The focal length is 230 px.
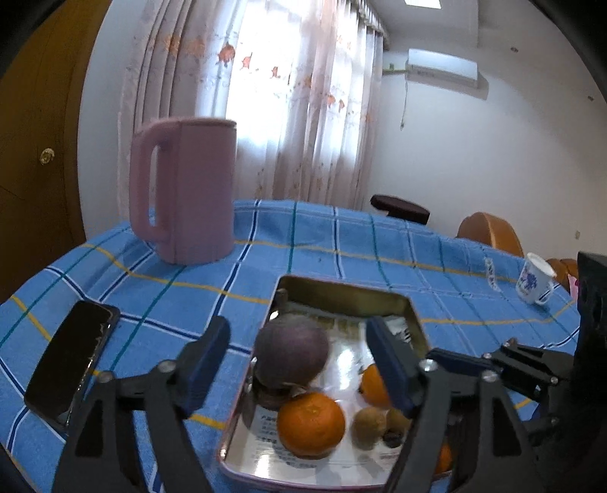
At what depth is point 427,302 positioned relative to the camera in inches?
12.13

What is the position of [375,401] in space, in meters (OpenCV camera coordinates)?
(0.064, 0.115, 0.156)

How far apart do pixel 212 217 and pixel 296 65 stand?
134.0 centimetres

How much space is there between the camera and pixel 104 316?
0.601ft

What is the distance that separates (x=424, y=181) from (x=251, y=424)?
2671 millimetres

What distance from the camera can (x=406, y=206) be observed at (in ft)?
6.614

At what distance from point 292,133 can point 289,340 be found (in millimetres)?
1406

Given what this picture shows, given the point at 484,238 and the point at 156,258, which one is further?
the point at 484,238

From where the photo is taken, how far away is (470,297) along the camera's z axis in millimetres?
332

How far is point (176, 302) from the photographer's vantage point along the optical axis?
0.787 ft

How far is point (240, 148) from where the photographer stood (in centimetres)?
108.9

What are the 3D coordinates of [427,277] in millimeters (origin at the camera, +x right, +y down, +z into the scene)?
(239, 32, 377)

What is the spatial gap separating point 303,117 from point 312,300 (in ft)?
4.302

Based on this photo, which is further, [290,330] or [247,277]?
[247,277]

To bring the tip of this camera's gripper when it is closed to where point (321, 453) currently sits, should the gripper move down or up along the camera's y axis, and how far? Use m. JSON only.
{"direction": "down", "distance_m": 0.092}

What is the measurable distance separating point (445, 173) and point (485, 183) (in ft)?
1.557

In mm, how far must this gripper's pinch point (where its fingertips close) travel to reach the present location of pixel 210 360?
61

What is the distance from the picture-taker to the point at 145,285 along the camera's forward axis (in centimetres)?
25.4

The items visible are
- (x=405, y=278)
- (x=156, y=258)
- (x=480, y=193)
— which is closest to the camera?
(x=156, y=258)

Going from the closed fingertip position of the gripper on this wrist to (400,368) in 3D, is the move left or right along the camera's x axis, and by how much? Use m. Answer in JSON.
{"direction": "right", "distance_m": 0.038}

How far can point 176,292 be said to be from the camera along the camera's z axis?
0.256m

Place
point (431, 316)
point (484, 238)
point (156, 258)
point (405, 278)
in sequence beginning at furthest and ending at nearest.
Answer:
1. point (484, 238)
2. point (405, 278)
3. point (156, 258)
4. point (431, 316)

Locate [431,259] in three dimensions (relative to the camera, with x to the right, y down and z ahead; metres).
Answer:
(0.274, 0.000, 0.415)

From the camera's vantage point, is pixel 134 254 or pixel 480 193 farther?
pixel 480 193

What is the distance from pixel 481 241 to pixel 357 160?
4.533 ft

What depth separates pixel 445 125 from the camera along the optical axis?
5.904 ft

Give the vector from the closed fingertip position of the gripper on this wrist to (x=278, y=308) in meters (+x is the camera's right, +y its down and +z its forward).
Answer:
(-0.020, 0.019, 0.123)
